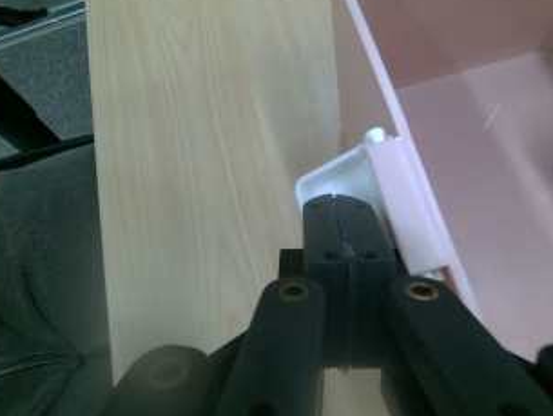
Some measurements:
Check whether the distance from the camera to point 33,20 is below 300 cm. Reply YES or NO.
YES
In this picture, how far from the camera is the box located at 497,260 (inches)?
7.7 in
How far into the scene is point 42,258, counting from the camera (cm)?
32.9 cm
